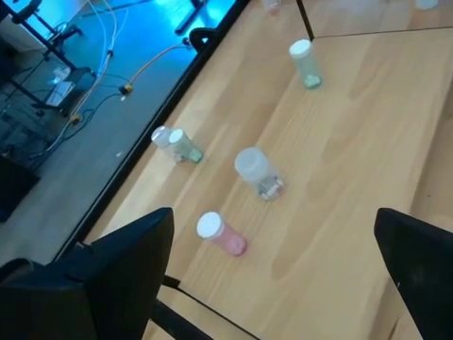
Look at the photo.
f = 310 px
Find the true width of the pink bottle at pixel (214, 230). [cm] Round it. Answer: 2 cm
